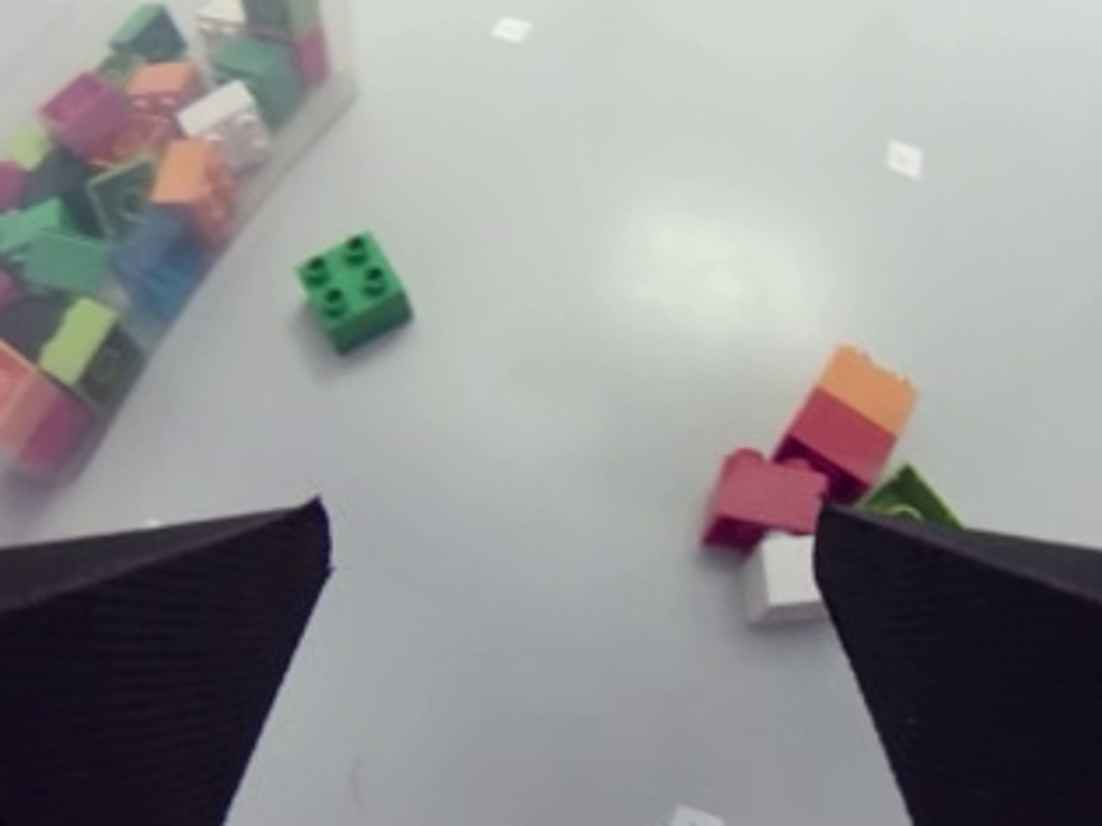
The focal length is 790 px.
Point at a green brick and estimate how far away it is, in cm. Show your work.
Location: (351, 288)
Opposite edges: (313, 313), (394, 272)
Size in the image = √((394 - 313)² + (313 - 272)²) = 91 px
Actual size ≈ 3.2 cm
Depth = focal length · actual size / size in the image = 790 · 3.2 / 91 = 27.8 cm
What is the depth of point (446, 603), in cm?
23.4
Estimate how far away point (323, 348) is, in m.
0.281
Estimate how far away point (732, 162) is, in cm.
32.5
